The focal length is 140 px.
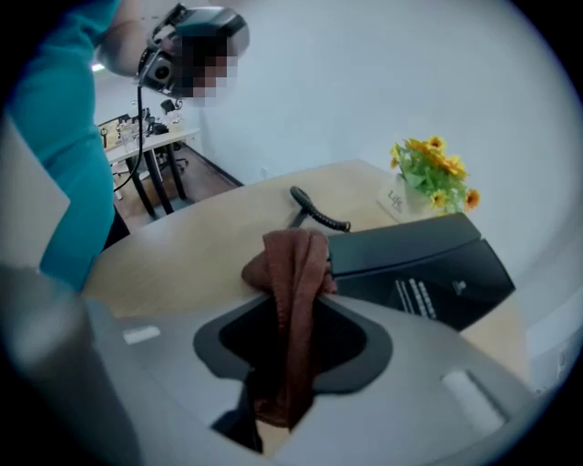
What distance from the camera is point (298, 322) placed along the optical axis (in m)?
0.091

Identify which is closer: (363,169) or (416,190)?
(416,190)

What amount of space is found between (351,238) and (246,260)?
0.365 ft

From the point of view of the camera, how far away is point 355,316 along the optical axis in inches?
2.62

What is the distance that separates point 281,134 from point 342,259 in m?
1.081

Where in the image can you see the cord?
[328,221]

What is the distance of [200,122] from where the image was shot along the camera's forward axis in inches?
66.38

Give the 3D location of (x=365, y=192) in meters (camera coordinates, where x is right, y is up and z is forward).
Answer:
(0.178, 0.096, 0.312)

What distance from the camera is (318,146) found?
76.4cm

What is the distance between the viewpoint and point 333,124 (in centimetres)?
63.7

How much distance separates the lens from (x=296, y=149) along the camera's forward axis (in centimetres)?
87.9

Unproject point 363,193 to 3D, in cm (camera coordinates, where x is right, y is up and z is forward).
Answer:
(16.9, 9.1, 30.6)

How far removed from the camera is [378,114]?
459 millimetres

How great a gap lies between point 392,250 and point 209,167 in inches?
104.58

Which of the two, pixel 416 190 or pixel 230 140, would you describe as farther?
pixel 230 140

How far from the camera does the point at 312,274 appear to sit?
96 millimetres

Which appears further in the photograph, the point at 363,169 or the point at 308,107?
the point at 308,107

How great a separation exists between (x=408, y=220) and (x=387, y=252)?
17.3 cm

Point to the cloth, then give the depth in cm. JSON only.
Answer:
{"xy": [293, 273], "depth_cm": 10.0}
